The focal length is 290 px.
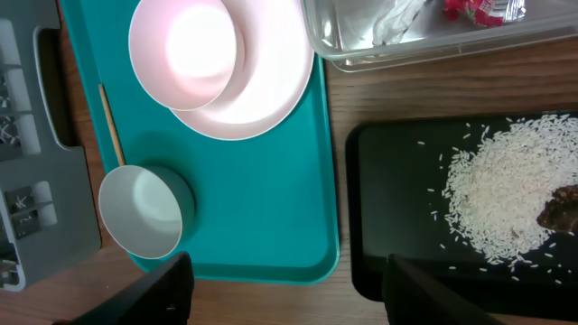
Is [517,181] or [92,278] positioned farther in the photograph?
[92,278]

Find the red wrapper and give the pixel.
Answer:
[478,9]

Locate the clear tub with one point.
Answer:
[433, 50]

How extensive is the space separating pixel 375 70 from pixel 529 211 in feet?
0.65

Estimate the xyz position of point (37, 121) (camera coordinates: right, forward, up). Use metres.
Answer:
(-0.305, 0.355, 0.049)

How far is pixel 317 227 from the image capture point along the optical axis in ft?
1.12

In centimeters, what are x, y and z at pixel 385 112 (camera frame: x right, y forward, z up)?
(9.9, 29.5, 4.9)

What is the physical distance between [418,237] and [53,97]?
0.48m

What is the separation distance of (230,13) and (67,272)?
495 mm

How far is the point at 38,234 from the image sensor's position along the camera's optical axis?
0.36 m

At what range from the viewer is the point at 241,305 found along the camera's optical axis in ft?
1.32

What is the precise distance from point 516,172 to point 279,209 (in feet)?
0.79

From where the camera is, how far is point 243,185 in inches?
13.99

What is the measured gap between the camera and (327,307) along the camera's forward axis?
366mm

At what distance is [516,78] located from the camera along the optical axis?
25.8 centimetres

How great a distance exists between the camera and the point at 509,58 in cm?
25.6

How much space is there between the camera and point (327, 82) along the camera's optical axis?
30.3cm

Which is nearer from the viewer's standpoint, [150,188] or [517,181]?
[517,181]
